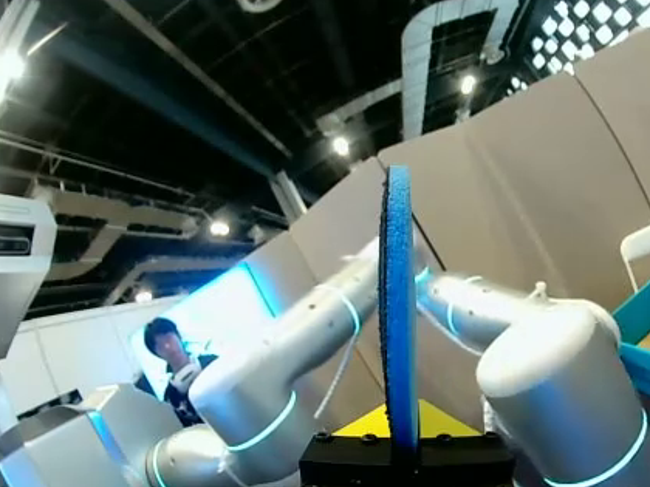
(1) How far from the camera would you say pixel <528, 16> is?
a) 3.75 metres b) 2.06 metres
Solution: a
(2) How far from the camera would you say pixel <257, 90> is?
a) 3.12 metres b) 4.49 metres
Solution: b
(3) Quick one: depth of pixel <256, 22>?
a) 3.26 metres b) 5.05 metres c) 7.83 metres
Solution: a
(4) What distance separates pixel <256, 22> from pixel <257, 90>?
a) 0.91 metres b) 1.30 metres c) 1.86 metres
Solution: b
(5) What's the range from the camera to pixel <387, 118>?
a) 5.92 metres b) 4.00 metres
Solution: a
(6) Checking: how far is pixel <262, 195> from my camera right now?
a) 6.39 metres b) 3.21 metres
Solution: a
